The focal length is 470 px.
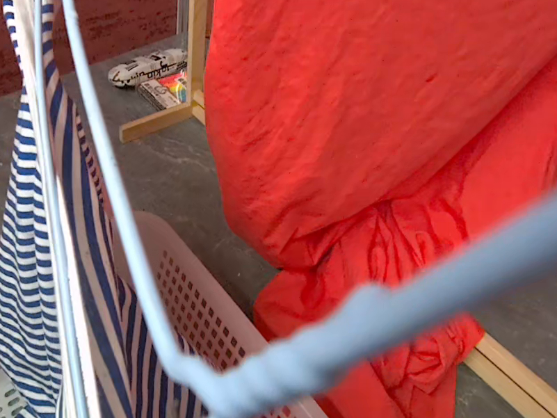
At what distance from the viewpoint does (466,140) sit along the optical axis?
19.06 inches

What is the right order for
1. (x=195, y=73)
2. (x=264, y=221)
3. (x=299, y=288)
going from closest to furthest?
(x=264, y=221) → (x=299, y=288) → (x=195, y=73)

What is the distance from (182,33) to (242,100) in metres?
0.687

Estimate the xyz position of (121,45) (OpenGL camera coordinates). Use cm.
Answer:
(-32.2, 31.1, -89.7)

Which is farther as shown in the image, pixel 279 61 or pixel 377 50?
pixel 377 50

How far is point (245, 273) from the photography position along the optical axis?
558 mm

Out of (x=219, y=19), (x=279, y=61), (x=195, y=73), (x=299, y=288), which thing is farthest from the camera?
(x=195, y=73)

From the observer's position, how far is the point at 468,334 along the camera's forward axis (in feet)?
1.674

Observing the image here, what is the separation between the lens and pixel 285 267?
505 mm

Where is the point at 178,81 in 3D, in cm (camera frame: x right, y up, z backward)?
(-17.8, 20.8, -78.6)

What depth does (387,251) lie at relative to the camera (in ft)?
1.749

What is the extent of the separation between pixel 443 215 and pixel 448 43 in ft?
0.689

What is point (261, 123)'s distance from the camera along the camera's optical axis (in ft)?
1.198

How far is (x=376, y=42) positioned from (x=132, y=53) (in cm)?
63.8

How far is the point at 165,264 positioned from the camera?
0.441m

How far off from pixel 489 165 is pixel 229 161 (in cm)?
27.2

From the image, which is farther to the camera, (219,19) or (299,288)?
(299,288)

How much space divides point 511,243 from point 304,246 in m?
0.424

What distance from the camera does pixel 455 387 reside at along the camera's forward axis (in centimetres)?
51.1

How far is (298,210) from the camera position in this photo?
0.438 meters

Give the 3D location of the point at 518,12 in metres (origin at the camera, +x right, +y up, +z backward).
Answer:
(0.176, 0.141, -0.394)

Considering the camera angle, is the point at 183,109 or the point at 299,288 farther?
the point at 183,109

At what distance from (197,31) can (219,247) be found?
0.299 metres
